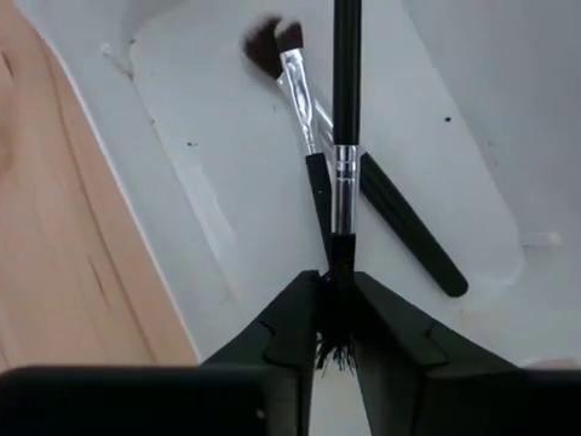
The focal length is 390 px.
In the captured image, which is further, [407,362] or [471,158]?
[471,158]

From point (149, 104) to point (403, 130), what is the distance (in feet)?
0.374

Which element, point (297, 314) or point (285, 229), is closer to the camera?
point (297, 314)

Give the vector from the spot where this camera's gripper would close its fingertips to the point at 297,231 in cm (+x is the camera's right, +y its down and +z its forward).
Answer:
(-0.9, -1.3, 6.3)

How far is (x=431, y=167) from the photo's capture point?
0.170 metres

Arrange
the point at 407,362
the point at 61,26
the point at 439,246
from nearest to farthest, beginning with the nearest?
the point at 407,362 → the point at 439,246 → the point at 61,26

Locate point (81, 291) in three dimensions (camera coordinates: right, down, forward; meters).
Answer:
(-0.094, 0.033, 0.177)

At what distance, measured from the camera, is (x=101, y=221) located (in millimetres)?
178

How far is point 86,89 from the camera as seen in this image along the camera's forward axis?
0.183 m

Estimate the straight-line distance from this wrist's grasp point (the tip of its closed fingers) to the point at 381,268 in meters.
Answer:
0.065

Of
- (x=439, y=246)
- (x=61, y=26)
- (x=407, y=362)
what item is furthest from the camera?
(x=61, y=26)

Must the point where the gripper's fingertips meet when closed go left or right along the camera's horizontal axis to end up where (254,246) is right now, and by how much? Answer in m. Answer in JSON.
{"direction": "left", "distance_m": 0.028}

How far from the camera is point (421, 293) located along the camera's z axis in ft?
0.545

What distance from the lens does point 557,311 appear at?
161 millimetres

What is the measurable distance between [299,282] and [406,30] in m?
0.135

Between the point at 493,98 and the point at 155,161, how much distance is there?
0.495 feet

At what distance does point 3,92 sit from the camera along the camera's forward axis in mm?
184

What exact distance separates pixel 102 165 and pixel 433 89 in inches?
6.02

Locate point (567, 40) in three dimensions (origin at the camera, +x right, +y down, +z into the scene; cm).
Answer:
(11.9, -7.6, 16.5)

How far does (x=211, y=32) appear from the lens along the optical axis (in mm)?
176

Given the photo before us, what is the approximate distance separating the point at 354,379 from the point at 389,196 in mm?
80

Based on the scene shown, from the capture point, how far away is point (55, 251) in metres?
0.178

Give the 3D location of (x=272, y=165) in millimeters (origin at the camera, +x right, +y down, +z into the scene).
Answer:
(-8, -23, 173)

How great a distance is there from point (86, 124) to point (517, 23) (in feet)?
0.647

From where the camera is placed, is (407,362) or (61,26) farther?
(61,26)

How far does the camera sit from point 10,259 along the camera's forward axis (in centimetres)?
17.9

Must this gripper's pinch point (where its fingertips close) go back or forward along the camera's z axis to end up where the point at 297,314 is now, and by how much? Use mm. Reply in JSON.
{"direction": "back", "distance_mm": 32}
